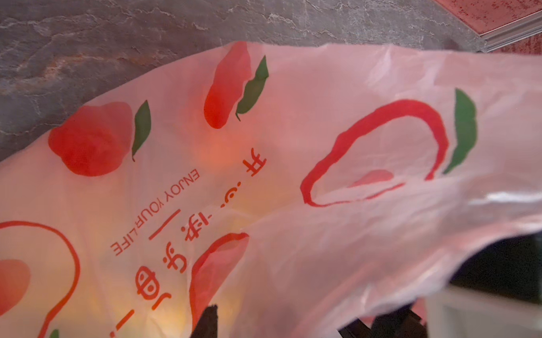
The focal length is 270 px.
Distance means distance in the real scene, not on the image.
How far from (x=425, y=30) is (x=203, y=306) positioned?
568 millimetres

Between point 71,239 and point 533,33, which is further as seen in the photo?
point 533,33

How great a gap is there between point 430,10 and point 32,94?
62.0 cm

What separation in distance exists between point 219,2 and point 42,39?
0.157m

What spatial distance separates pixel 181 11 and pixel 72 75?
0.109 metres

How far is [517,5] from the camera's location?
60.9cm

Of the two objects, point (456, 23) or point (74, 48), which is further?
point (456, 23)

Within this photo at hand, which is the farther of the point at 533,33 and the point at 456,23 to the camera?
the point at 533,33

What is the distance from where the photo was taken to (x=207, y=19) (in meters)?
0.255

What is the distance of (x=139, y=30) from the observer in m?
0.217

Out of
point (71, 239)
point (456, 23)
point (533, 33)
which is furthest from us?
point (533, 33)

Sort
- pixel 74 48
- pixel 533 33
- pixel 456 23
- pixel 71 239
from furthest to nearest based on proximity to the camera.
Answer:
pixel 533 33
pixel 456 23
pixel 74 48
pixel 71 239

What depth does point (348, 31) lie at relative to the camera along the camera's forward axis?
0.379 metres

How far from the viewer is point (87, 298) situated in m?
0.161

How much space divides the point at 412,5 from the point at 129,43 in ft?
1.583

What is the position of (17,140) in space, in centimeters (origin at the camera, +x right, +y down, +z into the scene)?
(-17.0, -1.8, 16.5)

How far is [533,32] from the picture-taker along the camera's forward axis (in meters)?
0.656

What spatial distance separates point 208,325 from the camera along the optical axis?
0.081 metres

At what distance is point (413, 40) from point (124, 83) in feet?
1.551

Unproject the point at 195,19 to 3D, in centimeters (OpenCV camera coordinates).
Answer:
(-7.3, -13.2, 24.7)

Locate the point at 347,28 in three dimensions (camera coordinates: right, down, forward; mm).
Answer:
(103, -181, 379)

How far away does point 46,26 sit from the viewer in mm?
179

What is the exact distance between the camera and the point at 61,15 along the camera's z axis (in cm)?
18.5
